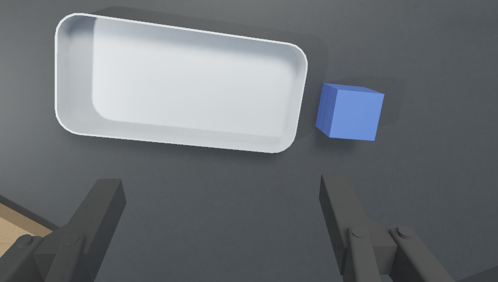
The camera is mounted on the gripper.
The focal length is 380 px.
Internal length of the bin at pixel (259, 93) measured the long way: 11.1in
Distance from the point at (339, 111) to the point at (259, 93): 4.2in
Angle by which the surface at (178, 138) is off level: 90 deg
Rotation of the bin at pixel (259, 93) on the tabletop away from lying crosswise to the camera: 8 deg
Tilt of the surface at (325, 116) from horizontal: 90 deg
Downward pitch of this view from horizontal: 72 deg
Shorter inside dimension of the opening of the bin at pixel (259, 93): 5.2in
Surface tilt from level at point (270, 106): 0 deg
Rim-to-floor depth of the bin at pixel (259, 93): 1.6in
